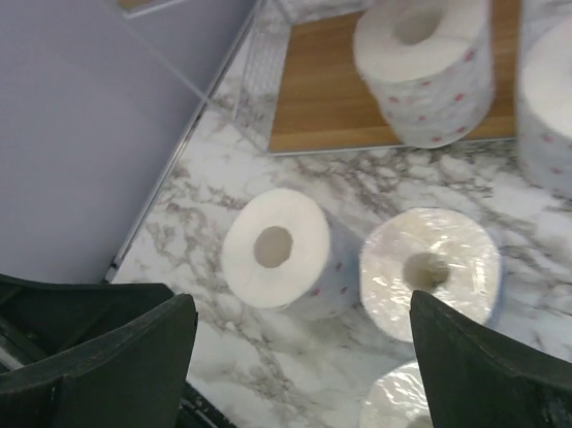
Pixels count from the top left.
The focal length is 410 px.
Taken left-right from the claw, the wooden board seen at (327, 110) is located 2 centimeters to the right.
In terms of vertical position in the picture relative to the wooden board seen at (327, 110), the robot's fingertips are further down.
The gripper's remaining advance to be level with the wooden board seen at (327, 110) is 37 centimeters.
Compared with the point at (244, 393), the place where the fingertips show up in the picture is higher.
